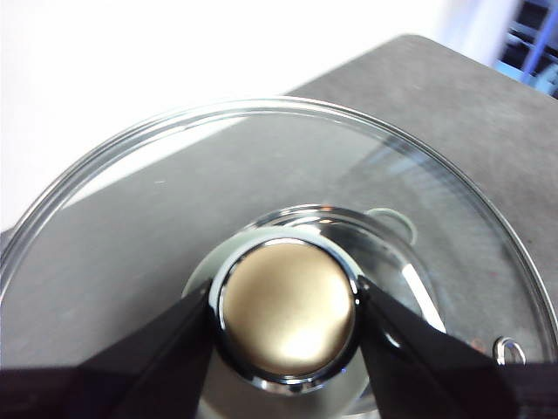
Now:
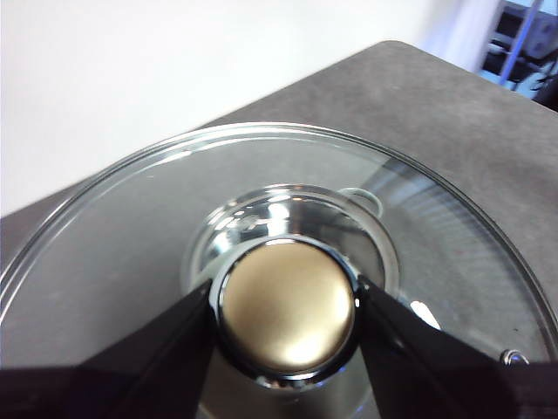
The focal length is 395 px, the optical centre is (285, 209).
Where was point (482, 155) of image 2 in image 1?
[513, 165]
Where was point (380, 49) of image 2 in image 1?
[399, 44]
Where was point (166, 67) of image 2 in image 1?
[173, 70]
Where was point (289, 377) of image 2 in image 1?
moved
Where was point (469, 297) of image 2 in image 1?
[506, 329]
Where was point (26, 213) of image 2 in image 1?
hidden
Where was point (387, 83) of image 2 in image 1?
[408, 82]
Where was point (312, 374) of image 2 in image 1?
moved
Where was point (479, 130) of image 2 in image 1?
[508, 136]
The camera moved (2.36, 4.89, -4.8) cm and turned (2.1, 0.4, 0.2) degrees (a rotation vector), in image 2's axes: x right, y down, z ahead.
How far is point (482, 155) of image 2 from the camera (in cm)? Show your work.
Match in image 1: (513, 165)
Lens distortion: small
With the camera's turn undone = (513, 165) rotated by (-2.1, -0.4, -0.2) degrees = (508, 179)
Shift in x = 508 - 482 = 26 px
Pixels from centre = 508 - 285 = 223 px
Depth = (focal length * move right - pixels from centre * move ahead) / shift = (395 * 2.36 - 223 * (-4.8)) / 26 = (932.2 - (-1070.4)) / 26 = 2002.6 / 26 = 77.0 cm
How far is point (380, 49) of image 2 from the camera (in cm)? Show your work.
Match in image 1: (399, 44)
Lens distortion: small
With the camera's turn undone = (399, 44) rotated by (-2.1, -0.4, -0.2) degrees = (394, 61)
Shift in x = 394 - 380 = 14 px
Pixels from centre = 394 - 285 = 109 px
Depth = (focal length * move right - pixels from centre * move ahead) / shift = (395 * 2.36 - 109 * (-4.8)) / 14 = (932.2 - (-523.2)) / 14 = 1455.4 / 14 = 104.0 cm
